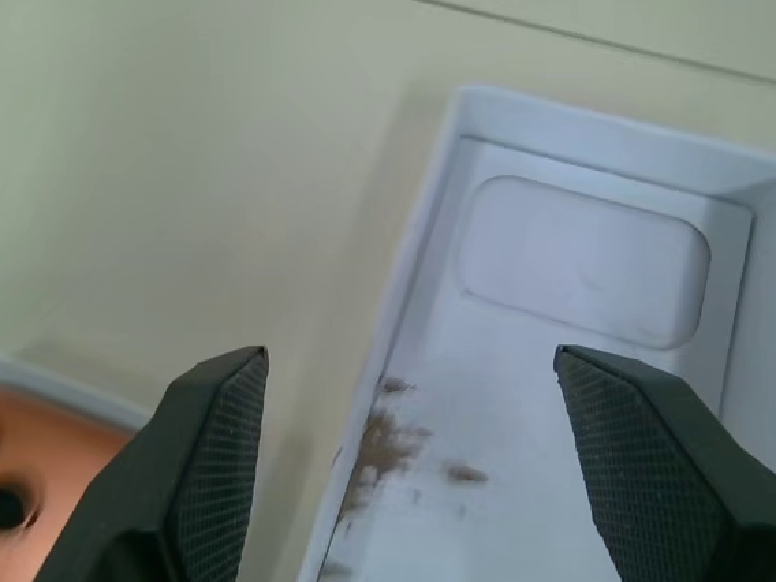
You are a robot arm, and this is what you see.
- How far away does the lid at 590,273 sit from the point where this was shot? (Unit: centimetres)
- approx. 16.6 cm
